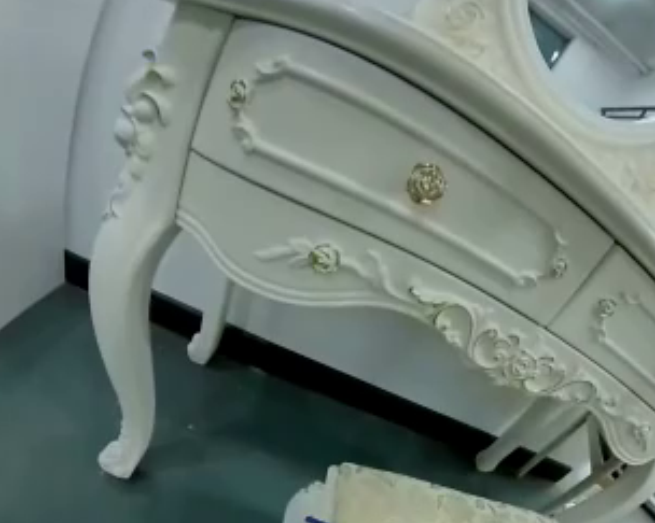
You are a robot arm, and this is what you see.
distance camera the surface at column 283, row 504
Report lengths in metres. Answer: Around 0.583 metres
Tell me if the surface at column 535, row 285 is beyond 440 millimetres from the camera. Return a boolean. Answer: False
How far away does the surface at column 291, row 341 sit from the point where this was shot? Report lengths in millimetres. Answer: Around 881 millimetres
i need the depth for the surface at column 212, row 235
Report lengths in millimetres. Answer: Around 318 millimetres
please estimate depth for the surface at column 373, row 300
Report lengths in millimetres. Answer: Around 317 millimetres
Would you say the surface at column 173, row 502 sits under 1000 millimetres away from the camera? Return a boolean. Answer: True
